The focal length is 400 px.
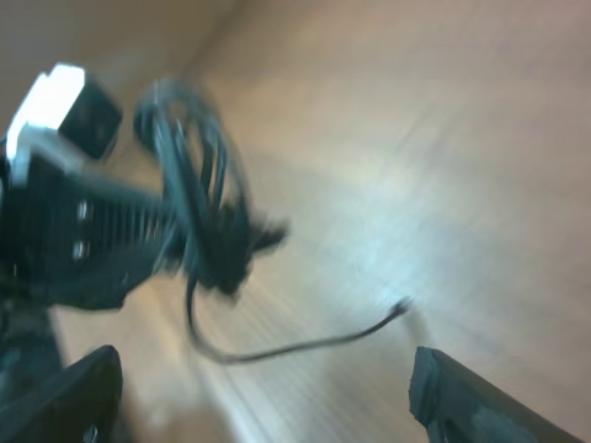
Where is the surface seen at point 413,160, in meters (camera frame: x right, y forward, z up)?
(0.113, 0.392, 0.059)

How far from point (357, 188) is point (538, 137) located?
0.16 meters

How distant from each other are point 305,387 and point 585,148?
285 mm

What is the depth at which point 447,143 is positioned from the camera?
0.38m

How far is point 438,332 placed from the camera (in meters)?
0.30

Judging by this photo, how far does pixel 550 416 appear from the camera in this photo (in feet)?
0.79

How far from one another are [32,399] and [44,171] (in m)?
0.16

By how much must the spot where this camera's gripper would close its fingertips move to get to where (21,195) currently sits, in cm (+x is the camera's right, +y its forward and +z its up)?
(-12.3, 8.4, 4.7)

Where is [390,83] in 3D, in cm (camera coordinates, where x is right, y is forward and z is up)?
(10.9, 46.5, 16.0)

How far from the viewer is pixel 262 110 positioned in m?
0.60

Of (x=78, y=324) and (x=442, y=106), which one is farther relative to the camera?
(x=78, y=324)

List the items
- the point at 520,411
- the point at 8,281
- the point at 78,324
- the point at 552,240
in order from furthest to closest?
the point at 78,324, the point at 552,240, the point at 8,281, the point at 520,411

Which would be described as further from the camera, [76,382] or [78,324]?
[78,324]

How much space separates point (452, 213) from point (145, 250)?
25.3 centimetres

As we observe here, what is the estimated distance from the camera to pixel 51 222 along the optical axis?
188 millimetres

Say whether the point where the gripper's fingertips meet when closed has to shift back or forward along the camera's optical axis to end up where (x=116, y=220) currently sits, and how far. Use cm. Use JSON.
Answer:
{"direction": "forward", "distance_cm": 10.2}

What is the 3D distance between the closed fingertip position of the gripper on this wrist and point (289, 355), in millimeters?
278

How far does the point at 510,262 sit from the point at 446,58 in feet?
0.81

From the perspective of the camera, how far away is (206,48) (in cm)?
85.3

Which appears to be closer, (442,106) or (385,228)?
(385,228)

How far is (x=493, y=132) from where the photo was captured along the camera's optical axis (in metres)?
0.36

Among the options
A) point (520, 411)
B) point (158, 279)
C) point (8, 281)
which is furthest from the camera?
point (158, 279)

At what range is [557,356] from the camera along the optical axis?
25.4cm

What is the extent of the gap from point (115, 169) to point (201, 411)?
59.4 centimetres

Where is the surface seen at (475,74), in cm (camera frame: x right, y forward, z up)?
(17.7, 40.1, 14.5)

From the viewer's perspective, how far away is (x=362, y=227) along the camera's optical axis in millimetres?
385

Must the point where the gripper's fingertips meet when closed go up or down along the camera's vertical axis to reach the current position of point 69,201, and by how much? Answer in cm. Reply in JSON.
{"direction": "up", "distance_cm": 4.5}
